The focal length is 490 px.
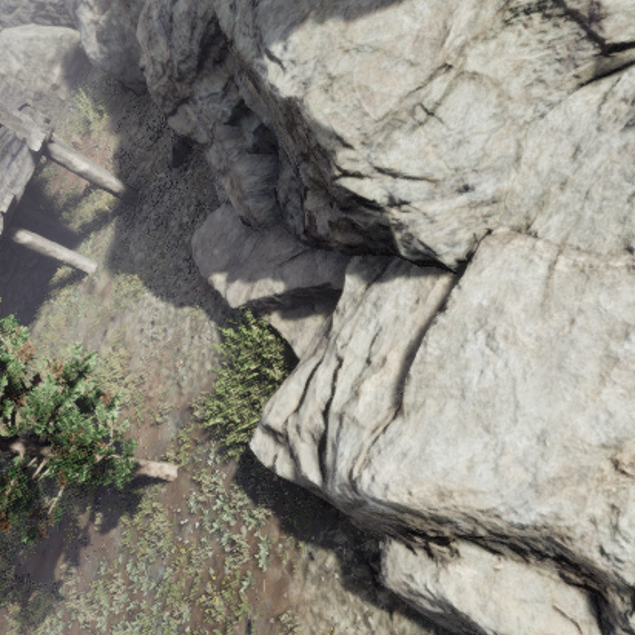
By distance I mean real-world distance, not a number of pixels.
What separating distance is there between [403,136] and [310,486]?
154 inches

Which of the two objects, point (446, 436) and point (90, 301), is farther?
point (90, 301)

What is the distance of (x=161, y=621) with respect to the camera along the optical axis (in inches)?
309

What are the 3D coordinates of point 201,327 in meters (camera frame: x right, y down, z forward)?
(-2.23, 0.26, 10.16)

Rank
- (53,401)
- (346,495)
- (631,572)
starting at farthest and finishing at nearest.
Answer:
(53,401)
(346,495)
(631,572)

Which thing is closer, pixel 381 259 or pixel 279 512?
pixel 381 259

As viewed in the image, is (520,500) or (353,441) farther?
(353,441)

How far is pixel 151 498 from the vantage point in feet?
30.2

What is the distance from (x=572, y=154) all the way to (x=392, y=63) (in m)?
1.91

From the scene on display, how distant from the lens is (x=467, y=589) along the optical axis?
4193 mm

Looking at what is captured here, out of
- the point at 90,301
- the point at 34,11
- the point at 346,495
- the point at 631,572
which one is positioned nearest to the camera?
the point at 631,572

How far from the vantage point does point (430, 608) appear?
4548 mm

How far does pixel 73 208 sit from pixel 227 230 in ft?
31.2

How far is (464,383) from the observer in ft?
13.5

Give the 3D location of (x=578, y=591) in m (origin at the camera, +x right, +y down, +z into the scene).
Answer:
(2.28, 2.38, 3.83)

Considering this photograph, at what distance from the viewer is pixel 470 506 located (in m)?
3.82

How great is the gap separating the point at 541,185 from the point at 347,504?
142 inches

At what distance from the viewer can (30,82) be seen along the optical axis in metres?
21.0

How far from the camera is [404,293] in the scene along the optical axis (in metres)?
5.28

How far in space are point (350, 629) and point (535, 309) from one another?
450cm

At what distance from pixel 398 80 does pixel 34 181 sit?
18924 mm

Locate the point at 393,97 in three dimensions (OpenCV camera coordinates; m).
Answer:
(0.77, -2.08, 4.93)

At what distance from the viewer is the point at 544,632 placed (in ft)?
12.7
